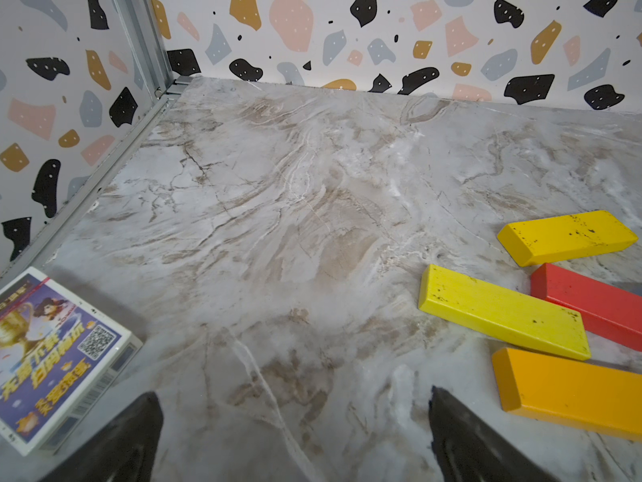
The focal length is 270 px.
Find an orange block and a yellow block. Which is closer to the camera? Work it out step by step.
Orange block: pixel (589, 394), depth ~ 14.1 cm
Yellow block: pixel (500, 310), depth ~ 16.8 cm
Comparison: 14.1 < 16.8
Closer to the camera: orange block
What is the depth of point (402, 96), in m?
0.383
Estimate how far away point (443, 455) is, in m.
0.084
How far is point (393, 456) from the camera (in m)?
0.136
